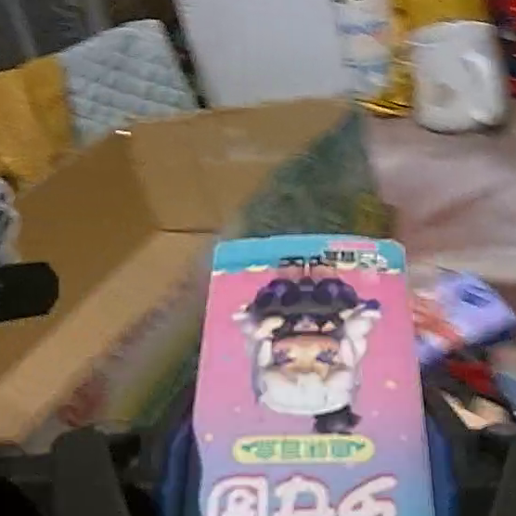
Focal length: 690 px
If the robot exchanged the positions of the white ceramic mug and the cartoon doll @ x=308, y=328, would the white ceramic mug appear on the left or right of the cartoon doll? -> left
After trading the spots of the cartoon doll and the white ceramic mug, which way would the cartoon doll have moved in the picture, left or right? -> right
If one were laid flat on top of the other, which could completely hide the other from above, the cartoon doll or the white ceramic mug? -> the white ceramic mug
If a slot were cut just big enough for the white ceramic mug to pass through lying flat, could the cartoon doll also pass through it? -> yes
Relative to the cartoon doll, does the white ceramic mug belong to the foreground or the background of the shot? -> the background
